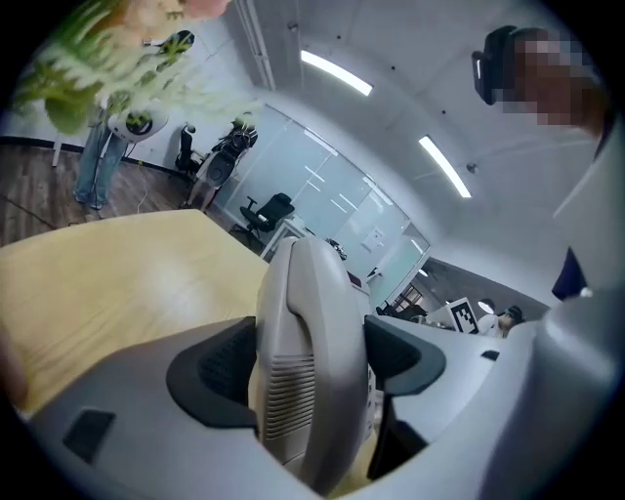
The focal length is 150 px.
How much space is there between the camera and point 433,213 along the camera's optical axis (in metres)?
3.105

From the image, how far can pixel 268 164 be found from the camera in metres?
2.763

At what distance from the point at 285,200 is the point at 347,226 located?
1365 mm

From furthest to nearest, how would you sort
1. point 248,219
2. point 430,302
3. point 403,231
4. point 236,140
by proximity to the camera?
point 430,302 > point 403,231 > point 248,219 > point 236,140

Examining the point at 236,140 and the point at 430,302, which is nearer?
the point at 236,140

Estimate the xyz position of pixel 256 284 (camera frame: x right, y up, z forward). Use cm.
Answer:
(-14.5, -9.7, 36.7)

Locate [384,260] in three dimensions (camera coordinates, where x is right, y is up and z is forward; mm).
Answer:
(1811, -313, 3461)

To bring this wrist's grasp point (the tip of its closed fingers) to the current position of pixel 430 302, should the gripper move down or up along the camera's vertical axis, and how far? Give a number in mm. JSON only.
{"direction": "down", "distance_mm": 2379}

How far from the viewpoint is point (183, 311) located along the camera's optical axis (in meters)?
0.181

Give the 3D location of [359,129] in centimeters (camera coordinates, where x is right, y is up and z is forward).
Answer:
(107.4, 264.8, 269.0)

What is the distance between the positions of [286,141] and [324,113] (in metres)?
1.099

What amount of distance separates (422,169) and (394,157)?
81.8 cm

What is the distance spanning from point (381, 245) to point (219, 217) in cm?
345.2

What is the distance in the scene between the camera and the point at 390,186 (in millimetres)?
2954

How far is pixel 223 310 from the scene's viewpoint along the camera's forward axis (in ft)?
0.783

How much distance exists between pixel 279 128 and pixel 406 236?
3.855 m

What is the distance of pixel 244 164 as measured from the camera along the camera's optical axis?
274.1 cm

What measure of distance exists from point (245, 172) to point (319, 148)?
1638 millimetres

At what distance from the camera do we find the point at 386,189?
2.961 metres

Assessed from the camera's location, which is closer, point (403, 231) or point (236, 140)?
point (236, 140)

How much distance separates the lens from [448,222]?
3143 mm

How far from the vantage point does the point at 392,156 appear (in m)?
2.828

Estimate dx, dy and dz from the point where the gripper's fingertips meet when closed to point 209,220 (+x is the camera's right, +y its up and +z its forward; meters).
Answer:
(-0.364, 0.150, 0.341)

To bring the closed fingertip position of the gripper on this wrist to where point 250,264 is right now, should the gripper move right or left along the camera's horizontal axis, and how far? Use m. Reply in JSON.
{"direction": "left", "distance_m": 0.194}

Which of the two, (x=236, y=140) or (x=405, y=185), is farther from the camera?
(x=405, y=185)

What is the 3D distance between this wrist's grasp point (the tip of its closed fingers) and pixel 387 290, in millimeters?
4107

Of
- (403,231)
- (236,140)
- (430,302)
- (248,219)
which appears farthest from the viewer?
(430,302)
